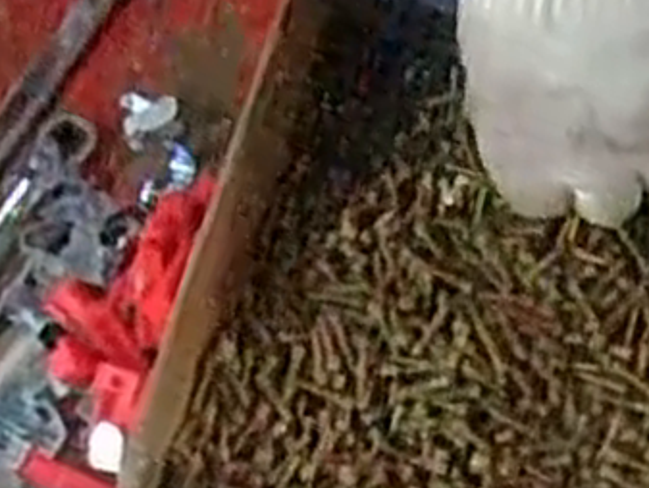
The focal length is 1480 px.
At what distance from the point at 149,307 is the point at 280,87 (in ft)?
0.319

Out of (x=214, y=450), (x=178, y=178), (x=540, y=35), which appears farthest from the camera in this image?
(x=178, y=178)

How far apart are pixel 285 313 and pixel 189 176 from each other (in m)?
0.082

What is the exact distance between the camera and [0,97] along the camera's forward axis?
24.85 inches

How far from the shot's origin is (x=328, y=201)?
1.893 ft

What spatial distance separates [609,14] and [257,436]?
19.7cm

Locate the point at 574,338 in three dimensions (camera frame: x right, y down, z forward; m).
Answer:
(0.095, 0.036, 0.555)

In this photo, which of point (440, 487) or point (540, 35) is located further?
point (440, 487)

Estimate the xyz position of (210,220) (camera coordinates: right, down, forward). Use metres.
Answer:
(-0.042, -0.009, 0.557)

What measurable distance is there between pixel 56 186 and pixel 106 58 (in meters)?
0.060

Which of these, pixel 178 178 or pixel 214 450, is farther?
pixel 178 178

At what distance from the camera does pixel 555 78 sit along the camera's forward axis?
0.487 meters

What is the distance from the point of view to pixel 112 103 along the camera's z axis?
2.036ft

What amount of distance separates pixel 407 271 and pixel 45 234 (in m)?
0.147

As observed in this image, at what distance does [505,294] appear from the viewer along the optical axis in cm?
56.1

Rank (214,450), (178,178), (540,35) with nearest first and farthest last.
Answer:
(540,35), (214,450), (178,178)

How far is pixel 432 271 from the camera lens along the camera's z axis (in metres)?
0.566

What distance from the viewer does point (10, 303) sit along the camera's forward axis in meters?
0.594

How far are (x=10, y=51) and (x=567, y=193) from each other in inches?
10.18

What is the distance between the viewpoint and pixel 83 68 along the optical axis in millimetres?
629

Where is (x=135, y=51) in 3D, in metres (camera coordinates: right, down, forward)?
(-0.079, -0.081, 0.633)

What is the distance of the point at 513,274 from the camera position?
0.562 m
